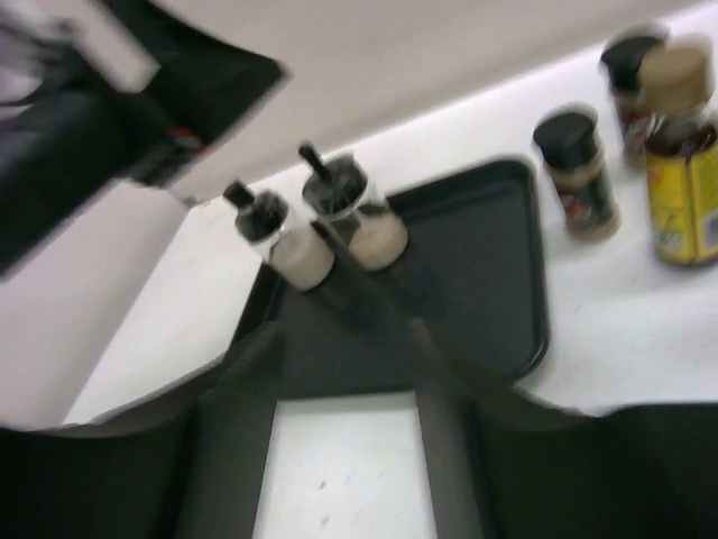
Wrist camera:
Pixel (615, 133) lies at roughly 0.41 m from the camera.
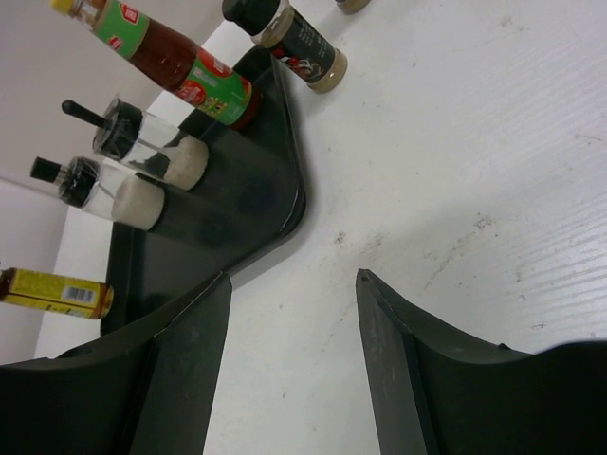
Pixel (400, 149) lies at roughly 0.25 m from the camera.
